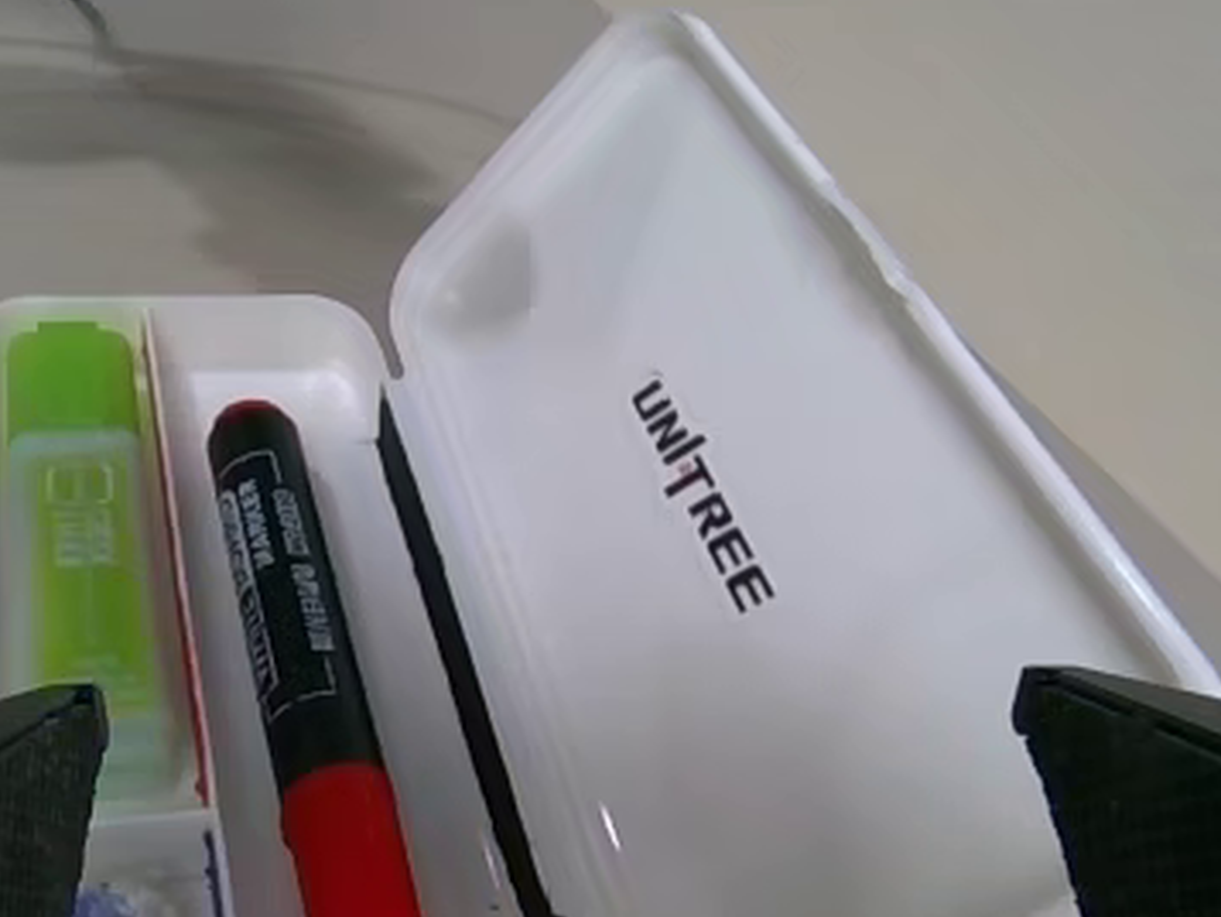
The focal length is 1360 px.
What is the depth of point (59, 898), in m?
0.091
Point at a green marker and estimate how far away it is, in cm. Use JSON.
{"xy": [80, 556], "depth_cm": 24.2}
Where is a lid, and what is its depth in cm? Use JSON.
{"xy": [788, 569], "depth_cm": 19.0}
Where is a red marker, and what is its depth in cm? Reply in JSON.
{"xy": [309, 723], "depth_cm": 22.6}
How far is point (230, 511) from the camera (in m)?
0.262
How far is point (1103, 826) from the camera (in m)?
0.092
